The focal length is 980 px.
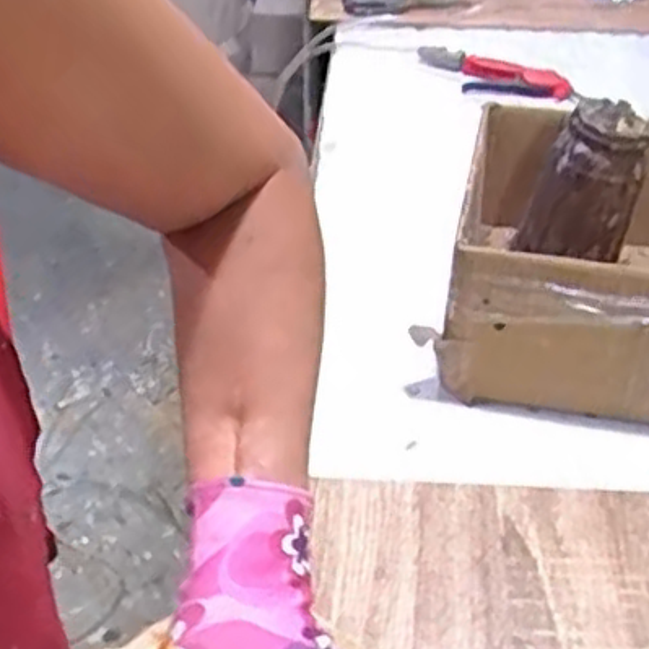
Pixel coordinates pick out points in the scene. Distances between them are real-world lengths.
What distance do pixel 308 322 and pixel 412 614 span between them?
14.4 centimetres

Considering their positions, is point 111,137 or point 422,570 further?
point 422,570

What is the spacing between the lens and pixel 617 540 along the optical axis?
0.483 metres

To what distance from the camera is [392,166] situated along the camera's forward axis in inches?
50.49

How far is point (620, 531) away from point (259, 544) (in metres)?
0.207

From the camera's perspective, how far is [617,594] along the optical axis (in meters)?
0.456

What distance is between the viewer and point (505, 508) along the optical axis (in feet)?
1.649

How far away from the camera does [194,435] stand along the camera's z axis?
1.357 ft

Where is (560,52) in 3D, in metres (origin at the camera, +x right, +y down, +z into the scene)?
(0.340, -0.391, 1.411)

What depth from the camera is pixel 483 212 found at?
91.9 centimetres

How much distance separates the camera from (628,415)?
69.9cm

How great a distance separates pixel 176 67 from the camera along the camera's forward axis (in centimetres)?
35.7

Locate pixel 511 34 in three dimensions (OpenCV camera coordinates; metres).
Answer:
(0.267, -0.413, 1.399)

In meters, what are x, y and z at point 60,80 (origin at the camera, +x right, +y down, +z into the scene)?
(-0.084, -0.078, 0.318)

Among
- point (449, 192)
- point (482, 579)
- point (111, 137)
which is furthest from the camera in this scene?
point (449, 192)

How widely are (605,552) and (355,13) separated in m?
1.120

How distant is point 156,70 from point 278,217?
104 millimetres

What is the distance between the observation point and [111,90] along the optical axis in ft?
1.098

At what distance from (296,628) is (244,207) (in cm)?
17.9

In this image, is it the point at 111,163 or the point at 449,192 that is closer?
the point at 111,163

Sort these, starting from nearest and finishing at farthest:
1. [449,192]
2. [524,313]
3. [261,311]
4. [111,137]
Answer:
[111,137] < [261,311] < [524,313] < [449,192]

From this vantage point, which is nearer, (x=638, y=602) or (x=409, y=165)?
(x=638, y=602)

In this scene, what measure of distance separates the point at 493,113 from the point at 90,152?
574 mm
